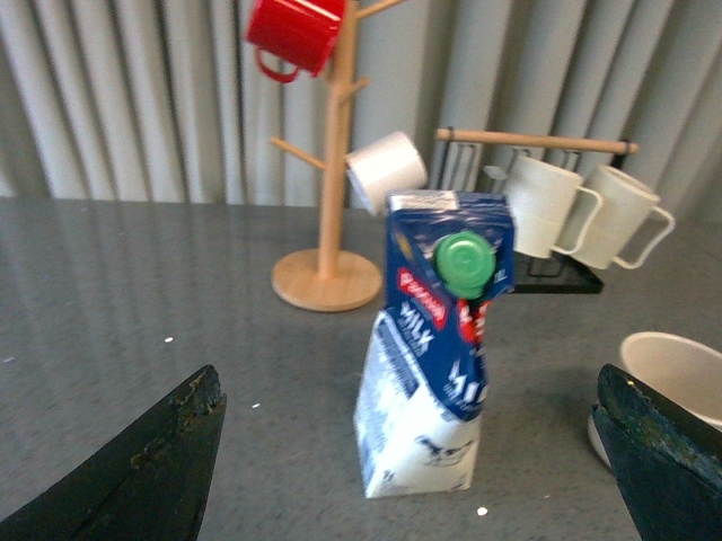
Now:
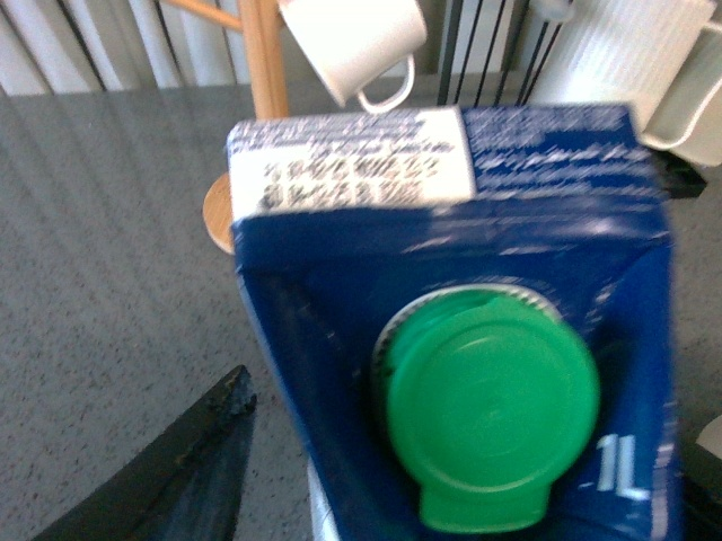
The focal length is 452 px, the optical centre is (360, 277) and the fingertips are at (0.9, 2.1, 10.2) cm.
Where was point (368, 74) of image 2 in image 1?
[391, 192]
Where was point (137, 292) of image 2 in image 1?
[229, 321]
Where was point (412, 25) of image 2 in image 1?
[419, 171]
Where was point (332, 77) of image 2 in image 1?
[370, 191]
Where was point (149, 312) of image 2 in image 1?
[239, 332]
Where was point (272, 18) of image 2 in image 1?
[342, 165]
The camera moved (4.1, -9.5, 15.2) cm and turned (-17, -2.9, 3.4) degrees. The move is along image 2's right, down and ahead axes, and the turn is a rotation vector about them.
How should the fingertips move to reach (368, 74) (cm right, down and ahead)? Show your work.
Same point in image 1: (391, 192)
Lens distortion: small
Without the rotation = (391, 192) rotated by (17, 2.9, -3.4) degrees = (409, 37)
Shift in x = 409 - 368 = 41 px
Pixels from centre = 409 - 360 = 49 px
Depth = (focal length * move right - pixels from centre * move ahead) / shift = (452 * 4.1 - 49 * 15.2) / 41 = (1853.2 - 744.8) / 41 = 1108.4 / 41 = 27.0 cm
Right of the camera = (x - centre x) * depth / focal length = (368 - 360) * 27.0 / 452 = 0.5 cm
Down from the camera = (y - centre y) * depth / focal length = (74 - 277) * 27.0 / 452 = -12.1 cm
Offset = (right, down, depth) - fingertips = (0.5, -12.1, 27.0) - (0.9, 2.1, 10.2) = (-0.4, -14.2, 16.8) cm
Between the fingers? no
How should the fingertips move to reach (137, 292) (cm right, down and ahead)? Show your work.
Same point in image 1: (229, 321)
Lens distortion: small
Without the rotation = (229, 321) rotated by (17, 2.9, -3.4) degrees = (251, 193)
Shift in x = 251 - 137 = 114 px
Pixels from centre = 251 - 360 = -109 px
Depth = (focal length * move right - pixels from centre * move ahead) / shift = (452 * 4.1 - (-109) * 15.2) / 114 = (1853.2 - (-1656.8)) / 114 = 3510 / 114 = 30.8 cm
Right of the camera ~ -15.4 cm
Down from the camera ~ 1.0 cm
Offset = (right, down, depth) - fingertips = (-15.4, 1.0, 30.8) - (0.9, 2.1, 10.2) = (-16.3, -1.1, 20.6) cm
Between the fingers? no
